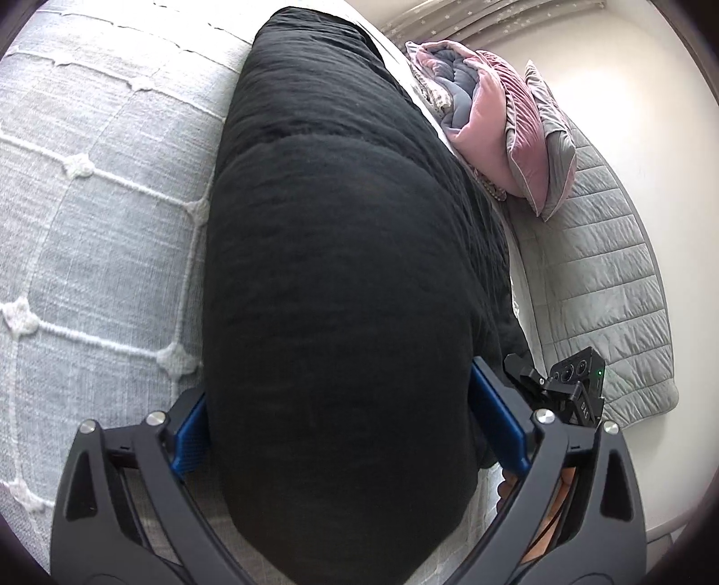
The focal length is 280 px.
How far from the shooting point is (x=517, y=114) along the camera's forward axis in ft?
2.005

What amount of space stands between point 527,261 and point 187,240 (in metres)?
1.108

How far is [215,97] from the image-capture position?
12.4 centimetres

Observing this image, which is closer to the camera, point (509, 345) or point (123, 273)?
point (123, 273)

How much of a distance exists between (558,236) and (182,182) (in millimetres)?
1167

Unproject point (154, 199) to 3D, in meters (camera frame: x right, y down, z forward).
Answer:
(-0.079, -0.035, 0.088)

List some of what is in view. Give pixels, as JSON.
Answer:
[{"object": "grey quilted mat", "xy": [607, 306]}, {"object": "bed", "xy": [90, 224]}, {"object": "black garment", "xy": [340, 252]}]

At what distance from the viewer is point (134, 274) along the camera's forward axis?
7.7cm

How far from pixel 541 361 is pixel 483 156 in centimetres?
71.2

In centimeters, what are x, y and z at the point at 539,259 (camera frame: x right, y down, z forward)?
(73.0, -9.7, 87.1)

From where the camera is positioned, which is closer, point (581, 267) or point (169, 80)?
point (169, 80)

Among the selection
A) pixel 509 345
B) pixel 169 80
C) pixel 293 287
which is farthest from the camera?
pixel 509 345

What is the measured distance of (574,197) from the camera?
0.824m

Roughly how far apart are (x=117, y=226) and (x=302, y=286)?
0.259 feet

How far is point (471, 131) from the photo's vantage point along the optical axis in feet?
2.153

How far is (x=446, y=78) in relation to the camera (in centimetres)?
72.3

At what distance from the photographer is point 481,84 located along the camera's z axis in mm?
607

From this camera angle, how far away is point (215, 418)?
0.209ft
